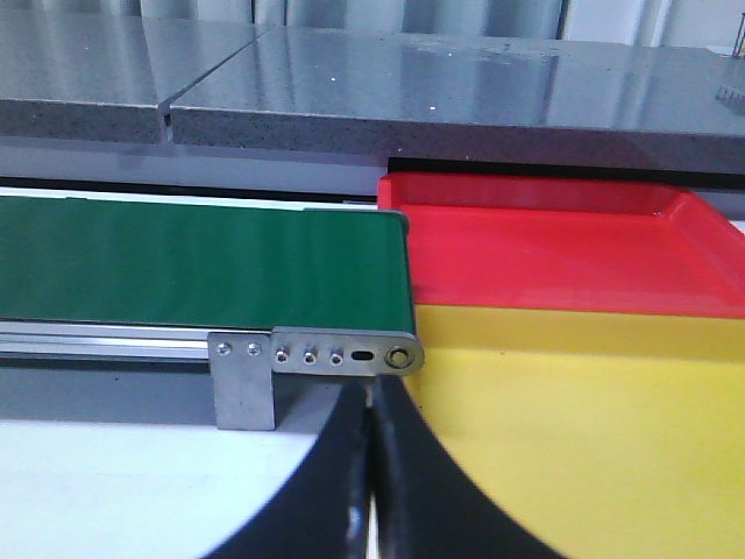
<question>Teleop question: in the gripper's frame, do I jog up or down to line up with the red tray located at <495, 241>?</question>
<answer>Down.</answer>
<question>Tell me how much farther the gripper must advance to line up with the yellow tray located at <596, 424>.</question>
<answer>19.1 cm.</answer>
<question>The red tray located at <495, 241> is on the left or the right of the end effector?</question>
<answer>Right.</answer>
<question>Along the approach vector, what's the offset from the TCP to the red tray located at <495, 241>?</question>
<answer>42.2 cm.</answer>
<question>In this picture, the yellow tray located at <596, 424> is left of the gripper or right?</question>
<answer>Right.</answer>
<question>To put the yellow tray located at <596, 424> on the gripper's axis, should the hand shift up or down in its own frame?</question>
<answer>Down.</answer>
